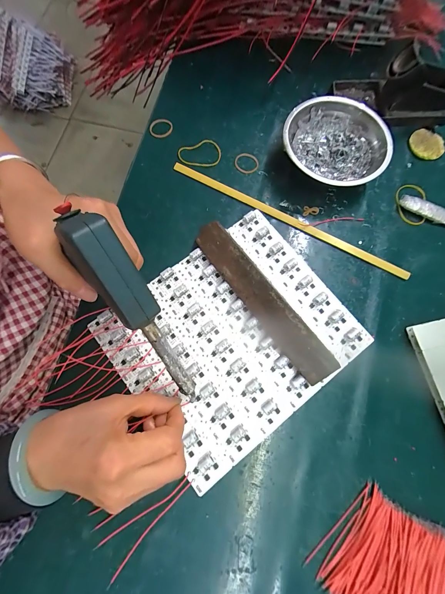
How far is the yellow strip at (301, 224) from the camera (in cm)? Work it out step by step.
Edges: (173, 166), (410, 277)
Physical size ≈ 32.2 cm
Size in pixels = √((410 - 173)² + (277 - 166)²) = 262 px
Focal length ≈ 260 px
Depth = focal length × physical size / size in pixels = 260 × 32.2 / 262 = 32.0 cm
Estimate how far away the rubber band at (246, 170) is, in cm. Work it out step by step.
Edges: (234, 163), (258, 163)
Physical size ≈ 3.2 cm
Size in pixels = 258 - 234 = 24 px
Depth = focal length × physical size / size in pixels = 260 × 3.2 / 24 = 34.7 cm
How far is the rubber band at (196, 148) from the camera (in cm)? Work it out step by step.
Edges: (176, 153), (221, 153)
Physical size ≈ 5.9 cm
Size in pixels = 221 - 176 = 45 px
Depth = focal length × physical size / size in pixels = 260 × 5.9 / 45 = 34.1 cm
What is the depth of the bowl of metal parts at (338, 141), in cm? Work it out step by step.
Edges: (282, 141), (393, 141)
Physical size ≈ 13.9 cm
Size in pixels = 393 - 282 = 111 px
Depth = focal length × physical size / size in pixels = 260 × 13.9 / 111 = 32.6 cm
